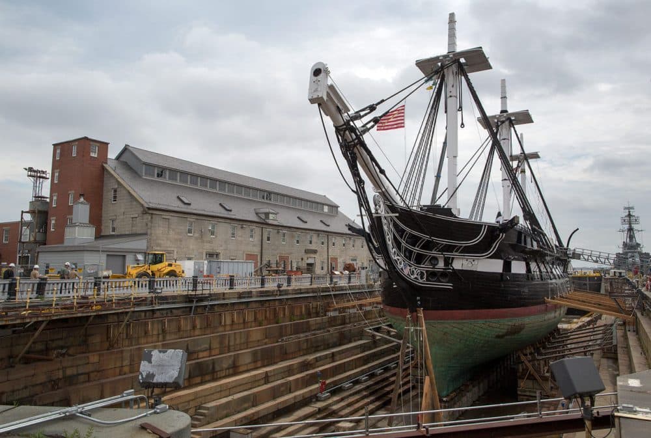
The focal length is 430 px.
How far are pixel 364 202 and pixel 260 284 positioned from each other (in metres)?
13.0

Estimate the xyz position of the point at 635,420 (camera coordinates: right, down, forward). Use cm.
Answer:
(370, 241, 510)

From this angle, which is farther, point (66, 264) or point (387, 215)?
point (66, 264)

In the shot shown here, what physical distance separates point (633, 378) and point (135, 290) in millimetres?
16169

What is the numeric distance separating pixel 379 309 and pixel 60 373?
24301 mm

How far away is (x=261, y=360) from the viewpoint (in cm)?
1909

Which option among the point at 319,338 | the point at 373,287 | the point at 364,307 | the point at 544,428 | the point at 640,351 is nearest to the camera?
the point at 544,428

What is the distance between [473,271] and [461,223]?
6.35 ft

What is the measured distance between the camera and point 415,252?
1684cm

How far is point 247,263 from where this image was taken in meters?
31.2

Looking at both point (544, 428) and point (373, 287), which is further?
point (373, 287)

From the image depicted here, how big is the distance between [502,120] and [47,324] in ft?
106

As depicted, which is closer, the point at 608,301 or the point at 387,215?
the point at 387,215

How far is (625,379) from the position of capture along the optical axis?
684 cm

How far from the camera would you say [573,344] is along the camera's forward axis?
2428 cm

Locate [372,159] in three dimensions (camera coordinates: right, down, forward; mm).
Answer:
(1678, -2135, 15391)

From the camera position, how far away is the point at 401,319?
17203 millimetres

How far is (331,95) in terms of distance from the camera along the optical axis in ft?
44.6

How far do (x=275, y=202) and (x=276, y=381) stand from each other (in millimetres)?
31753

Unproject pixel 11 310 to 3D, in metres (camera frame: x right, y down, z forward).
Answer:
(-8.79, 2.57, 11.95)

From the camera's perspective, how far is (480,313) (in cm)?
1659

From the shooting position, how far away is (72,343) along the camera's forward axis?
13469 mm

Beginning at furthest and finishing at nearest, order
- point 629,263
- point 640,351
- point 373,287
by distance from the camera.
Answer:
point 629,263 > point 373,287 > point 640,351
